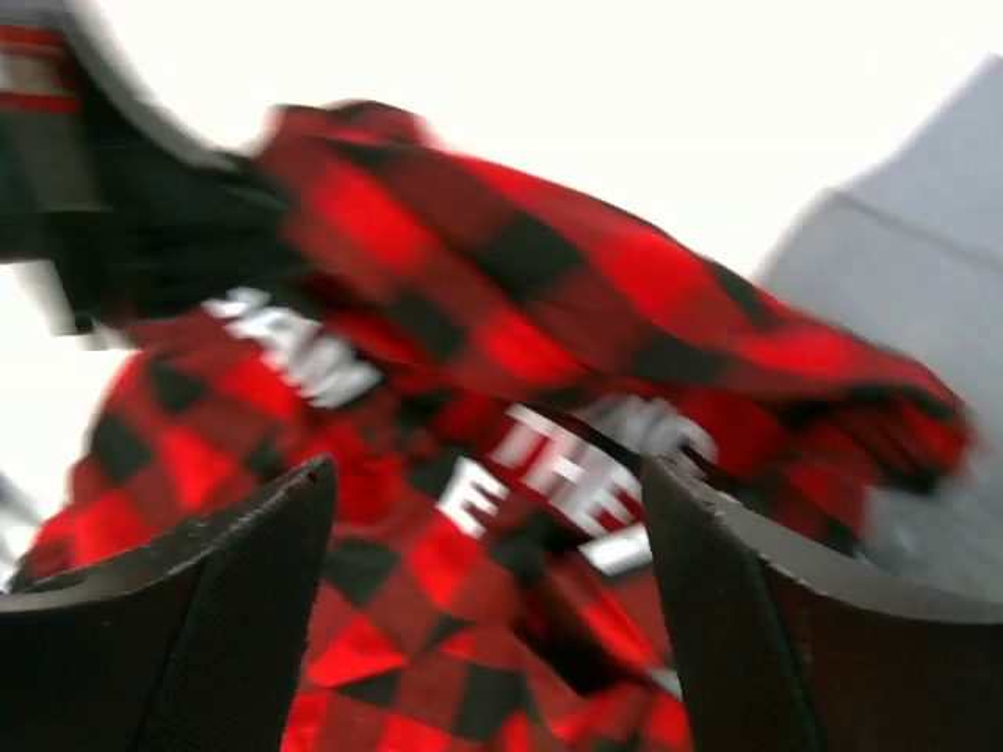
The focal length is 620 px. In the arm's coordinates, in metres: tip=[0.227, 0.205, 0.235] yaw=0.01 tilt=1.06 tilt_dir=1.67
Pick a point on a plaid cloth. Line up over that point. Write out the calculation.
Plaid cloth: pixel (506, 301)
Going straight down, the gripper lands at: (538, 480)
Gap right in the image ≈ -0.005 m
Gap up in the image ≈ 0.067 m
Image right, in the arm's axes = (cos(yaw), sin(yaw)) = (cos(0.01), sin(0.01)) = (1.000, 0.010)
Image up, in the arm's axes = (-sin(yaw), cos(yaw)) = (-0.010, 1.000)
Move = gap right × image right + gap up × image up = -0.005 × (1.000, 0.010) + 0.067 × (-0.010, 1.000) = (-0.006, 0.067) m
Target = tip + move = (0.227, 0.205) + (-0.006, 0.067) = (0.221, 0.272) m
Length of the move = √((-0.006)² + 0.067²) = 0.067 m
Already lined up (within 0.02 m)? 0.067 ≥ 0.02, so no
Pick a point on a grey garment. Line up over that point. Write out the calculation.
Grey garment: pixel (894, 259)
Going straight down, the gripper lands at: (538, 480)
Gap right in the image ≈ 0.204 m
Gap up in the image ≈ 0.128 m
Image right, in the arm's axes = (cos(yaw), sin(yaw)) = (cos(0.01), sin(0.01)) = (1.000, 0.010)
Image up, in the arm's axes = (-sin(yaw), cos(yaw)) = (-0.010, 1.000)
Move = gap right × image right + gap up × image up = 0.204 × (1.000, 0.010) + 0.128 × (-0.010, 1.000) = (0.203, 0.130) m
Target = tip + move = (0.227, 0.205) + (0.203, 0.130) = (0.430, 0.335) m
Length of the move = √(0.203² + 0.130²) = 0.241 m
Already lined up (within 0.02 m)? 0.241 ≥ 0.02, so no
